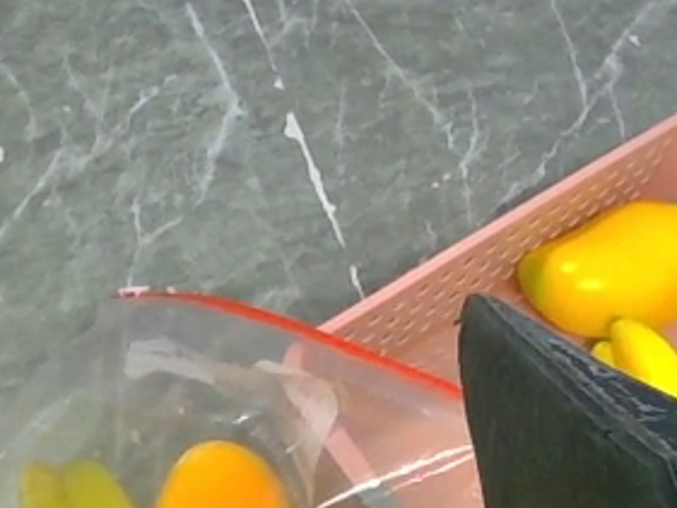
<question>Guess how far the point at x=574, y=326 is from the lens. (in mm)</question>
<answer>around 493 millimeters</answer>
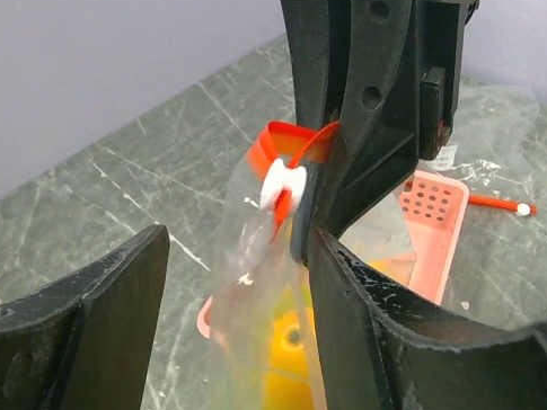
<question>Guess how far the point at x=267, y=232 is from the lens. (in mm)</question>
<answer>around 170 millimeters</answer>
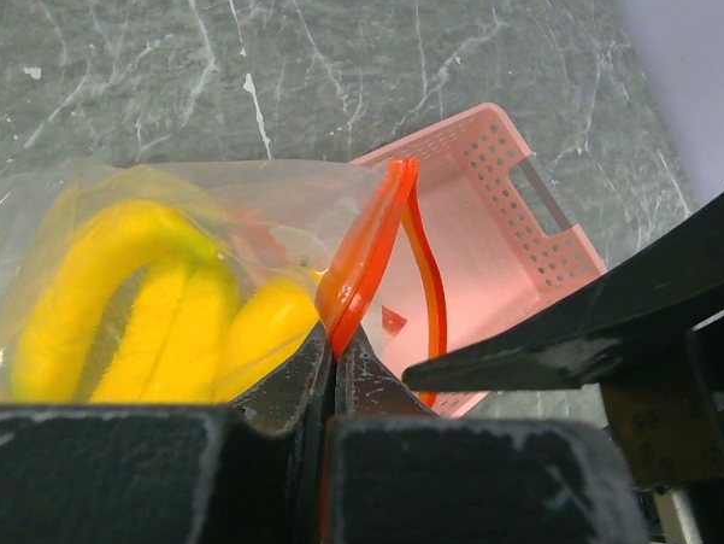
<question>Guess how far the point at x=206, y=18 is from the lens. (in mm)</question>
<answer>around 457 millimeters</answer>
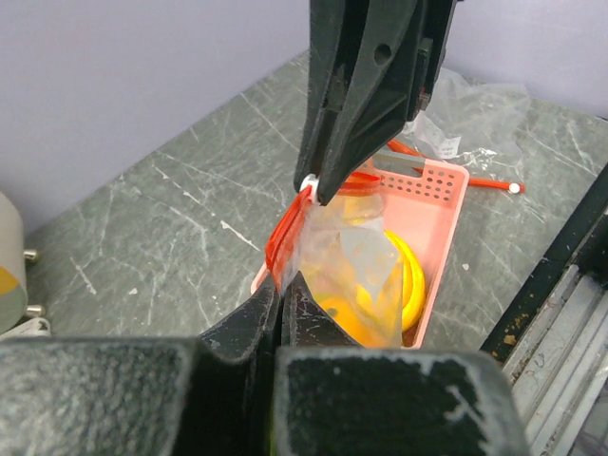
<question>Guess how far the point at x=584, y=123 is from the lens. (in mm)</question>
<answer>around 670 millimeters</answer>
